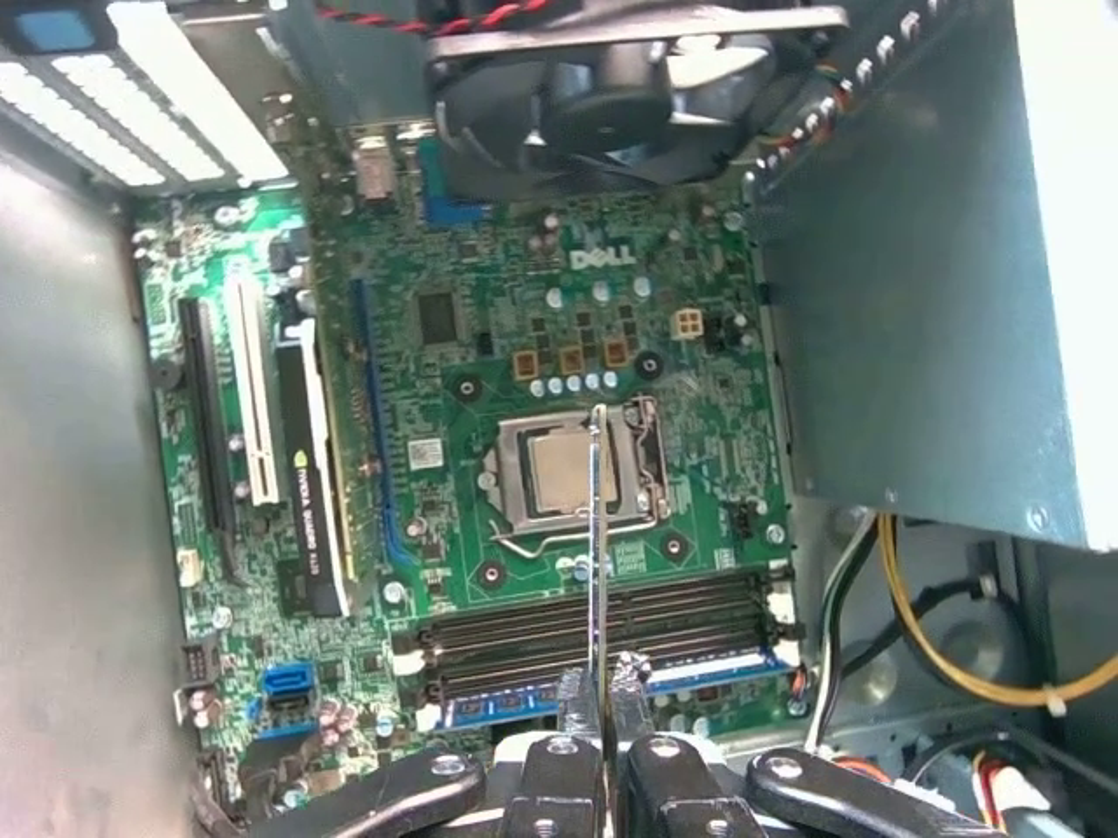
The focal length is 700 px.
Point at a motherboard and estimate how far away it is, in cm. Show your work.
Location: (386, 353)
Edges: (168, 489), (776, 434)
Size in the image = √((776 - 168)² + (489 - 434)²) = 610 px
True size ≈ 24.4 cm
Depth = focal length × true size / size in the image = 700 × 24.4 / 610 = 28.0 cm
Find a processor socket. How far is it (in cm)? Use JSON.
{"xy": [537, 461], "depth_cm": 27.3}
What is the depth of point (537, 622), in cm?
27.3
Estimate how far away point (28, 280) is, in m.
0.208
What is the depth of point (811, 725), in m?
0.279
